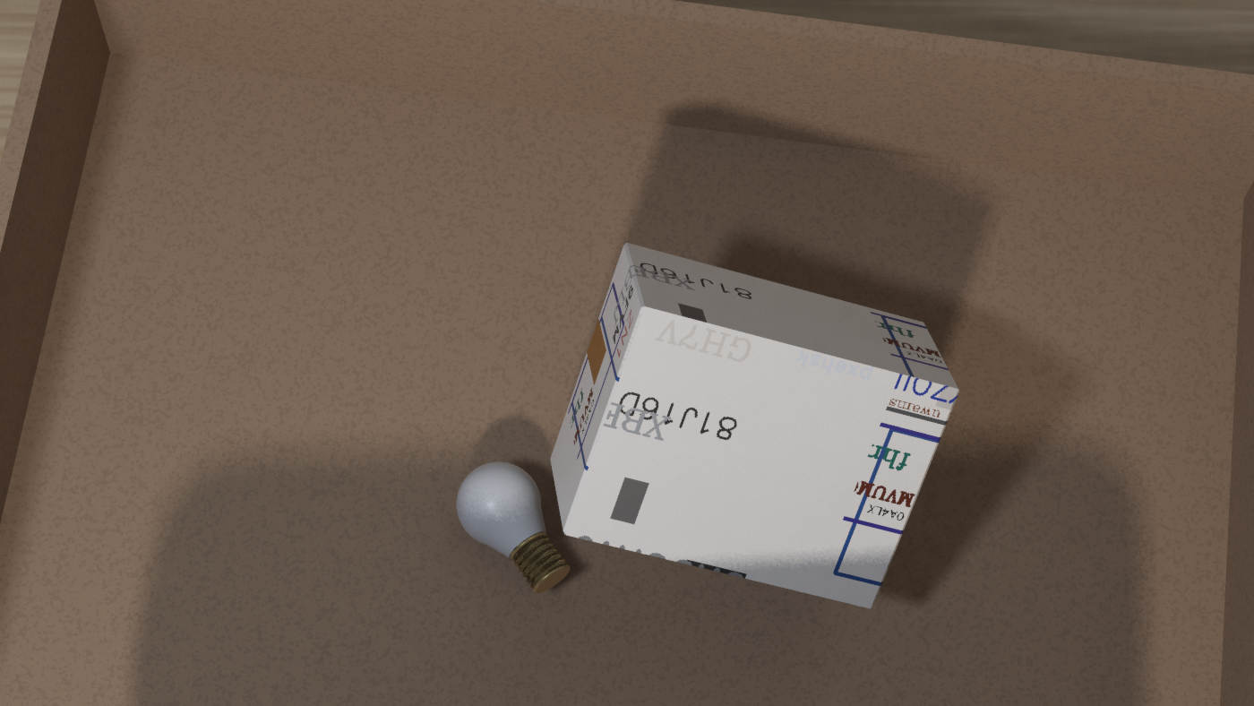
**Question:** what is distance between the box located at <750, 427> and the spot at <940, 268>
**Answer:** 13.9 centimetres

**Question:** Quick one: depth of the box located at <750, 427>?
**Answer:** 77.9 centimetres

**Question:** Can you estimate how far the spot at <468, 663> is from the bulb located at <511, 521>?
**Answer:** 4.7 centimetres

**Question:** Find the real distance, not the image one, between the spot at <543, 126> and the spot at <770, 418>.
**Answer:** 17.4 centimetres

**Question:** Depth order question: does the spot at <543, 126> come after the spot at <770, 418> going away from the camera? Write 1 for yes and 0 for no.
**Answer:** 1

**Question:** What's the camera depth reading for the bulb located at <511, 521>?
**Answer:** 82.7 centimetres

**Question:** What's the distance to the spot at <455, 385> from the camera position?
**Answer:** 86.9 centimetres

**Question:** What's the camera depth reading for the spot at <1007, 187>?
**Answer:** 90.1 centimetres

